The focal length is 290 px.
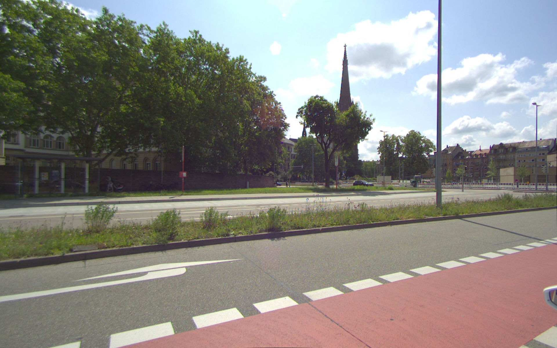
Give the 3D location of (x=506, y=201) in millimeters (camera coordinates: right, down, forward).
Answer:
(11053, 1214, 13961)

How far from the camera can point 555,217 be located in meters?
10.6

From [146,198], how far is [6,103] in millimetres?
10072

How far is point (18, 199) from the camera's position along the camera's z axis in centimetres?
1550

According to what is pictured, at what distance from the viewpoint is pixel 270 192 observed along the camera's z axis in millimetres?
23168

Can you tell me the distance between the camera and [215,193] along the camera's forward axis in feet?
69.9

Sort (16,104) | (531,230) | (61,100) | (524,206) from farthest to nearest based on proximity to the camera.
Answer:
(61,100)
(16,104)
(524,206)
(531,230)

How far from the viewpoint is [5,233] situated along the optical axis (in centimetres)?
500

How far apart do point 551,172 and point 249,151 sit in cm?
6466

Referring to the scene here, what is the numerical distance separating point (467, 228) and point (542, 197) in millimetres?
11219

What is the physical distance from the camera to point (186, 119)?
34931mm

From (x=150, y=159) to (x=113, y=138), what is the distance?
21326mm

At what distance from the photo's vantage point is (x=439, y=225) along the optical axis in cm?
858

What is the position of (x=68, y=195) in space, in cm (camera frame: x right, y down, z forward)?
(-1354, 119, 1826)

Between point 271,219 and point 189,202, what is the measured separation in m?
10.9

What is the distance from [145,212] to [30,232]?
5.86 meters

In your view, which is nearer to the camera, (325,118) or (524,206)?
(524,206)

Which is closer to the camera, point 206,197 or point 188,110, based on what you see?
point 206,197

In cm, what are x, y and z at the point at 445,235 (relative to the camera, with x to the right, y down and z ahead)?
(417, 143, 721)

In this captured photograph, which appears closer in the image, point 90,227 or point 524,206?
point 90,227

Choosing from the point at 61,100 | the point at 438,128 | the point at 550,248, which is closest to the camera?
the point at 550,248

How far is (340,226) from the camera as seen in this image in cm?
793

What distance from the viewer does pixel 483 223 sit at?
29.8 feet
